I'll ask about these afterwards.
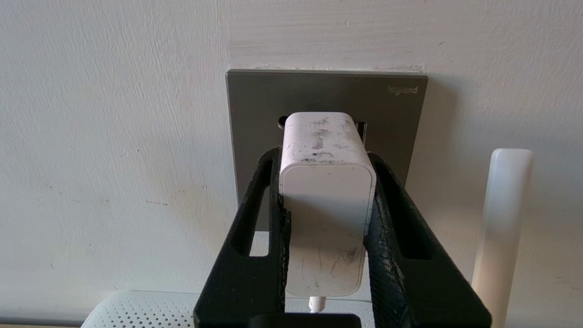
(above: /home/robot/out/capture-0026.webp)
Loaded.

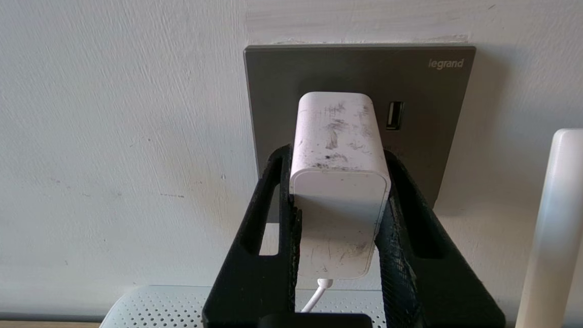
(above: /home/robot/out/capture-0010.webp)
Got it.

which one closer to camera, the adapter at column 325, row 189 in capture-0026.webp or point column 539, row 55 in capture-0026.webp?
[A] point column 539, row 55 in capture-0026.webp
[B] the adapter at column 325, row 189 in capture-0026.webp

B

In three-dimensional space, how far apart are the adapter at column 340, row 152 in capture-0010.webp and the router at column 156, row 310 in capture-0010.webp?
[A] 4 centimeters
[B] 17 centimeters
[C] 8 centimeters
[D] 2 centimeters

B

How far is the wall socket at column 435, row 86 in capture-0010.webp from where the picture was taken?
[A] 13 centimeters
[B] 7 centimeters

A

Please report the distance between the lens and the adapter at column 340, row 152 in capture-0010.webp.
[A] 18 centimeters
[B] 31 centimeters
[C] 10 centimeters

C

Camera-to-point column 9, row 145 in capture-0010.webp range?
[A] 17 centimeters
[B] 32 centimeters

A

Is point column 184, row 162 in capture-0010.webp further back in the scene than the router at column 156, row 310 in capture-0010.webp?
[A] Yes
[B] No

B

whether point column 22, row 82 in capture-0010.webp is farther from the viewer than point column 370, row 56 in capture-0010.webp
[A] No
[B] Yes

B

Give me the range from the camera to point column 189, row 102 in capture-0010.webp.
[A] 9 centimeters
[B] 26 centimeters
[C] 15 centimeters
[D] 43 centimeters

C

